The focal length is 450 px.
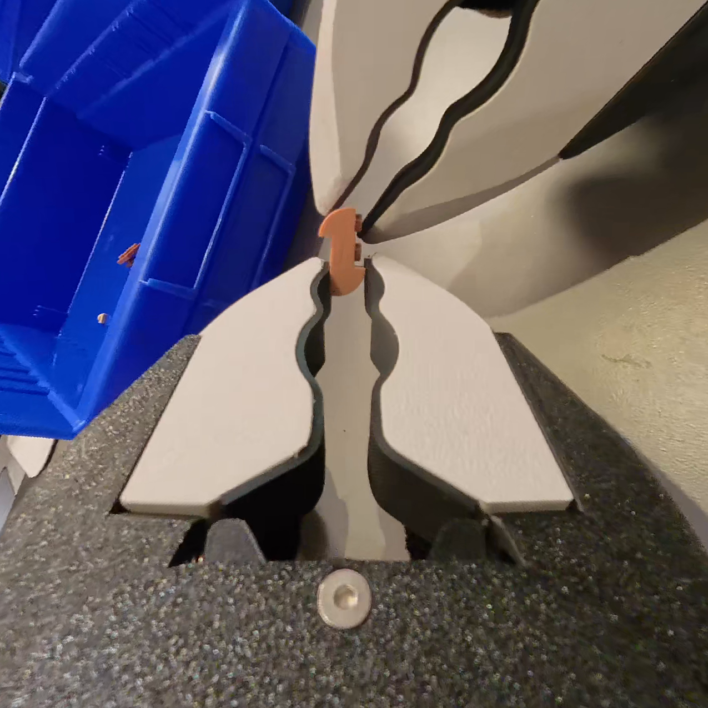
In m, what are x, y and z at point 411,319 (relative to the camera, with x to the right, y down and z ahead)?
(0.013, -0.009, 0.100)

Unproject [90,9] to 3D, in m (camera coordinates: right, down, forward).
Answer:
(-0.147, -0.194, 0.224)

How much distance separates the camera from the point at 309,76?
20.5 cm

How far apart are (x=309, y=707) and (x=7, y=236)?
0.443m

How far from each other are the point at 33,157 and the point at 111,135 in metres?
0.066

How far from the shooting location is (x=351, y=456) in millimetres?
184

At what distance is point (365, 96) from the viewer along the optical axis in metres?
0.096

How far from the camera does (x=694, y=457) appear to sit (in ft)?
0.370

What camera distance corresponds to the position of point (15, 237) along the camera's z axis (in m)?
0.363

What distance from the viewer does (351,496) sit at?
180 mm

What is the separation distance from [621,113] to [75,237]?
43.4 centimetres

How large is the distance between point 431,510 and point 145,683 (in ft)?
0.135

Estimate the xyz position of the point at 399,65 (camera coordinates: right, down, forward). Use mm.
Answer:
(10, -65, 91)

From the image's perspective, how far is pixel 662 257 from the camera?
0.124 metres

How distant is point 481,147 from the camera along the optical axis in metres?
0.100

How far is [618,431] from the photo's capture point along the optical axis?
124 mm
